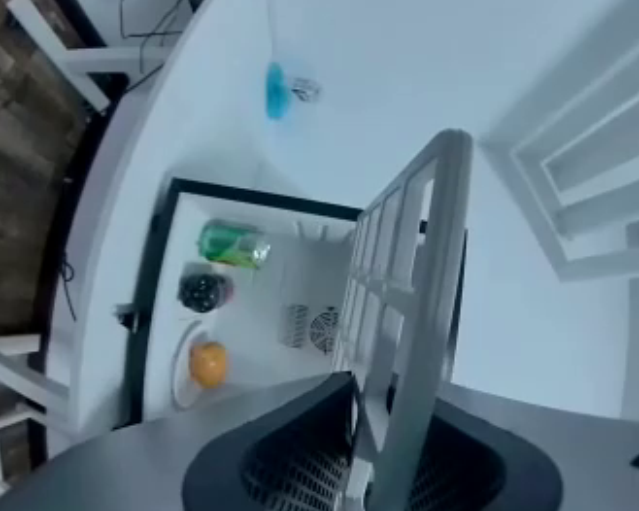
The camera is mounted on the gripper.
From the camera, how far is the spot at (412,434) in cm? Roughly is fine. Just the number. 7
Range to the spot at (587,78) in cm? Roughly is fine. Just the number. 53
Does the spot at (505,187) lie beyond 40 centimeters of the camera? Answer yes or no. Yes
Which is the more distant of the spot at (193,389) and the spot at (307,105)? spot at (307,105)
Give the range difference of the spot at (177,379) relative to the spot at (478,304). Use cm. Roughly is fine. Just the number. -39
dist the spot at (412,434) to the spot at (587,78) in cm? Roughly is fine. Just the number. 101
